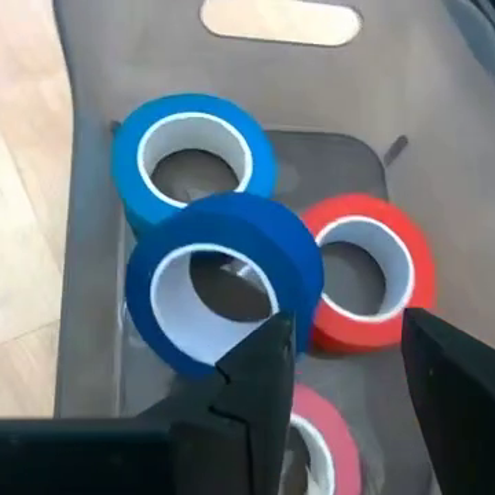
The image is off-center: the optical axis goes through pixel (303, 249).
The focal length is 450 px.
> vector from the fingertips to the red tape roll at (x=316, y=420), camera axes (x right, y down, z forward), in inches?
(-0.3, 1.5, 1.6)
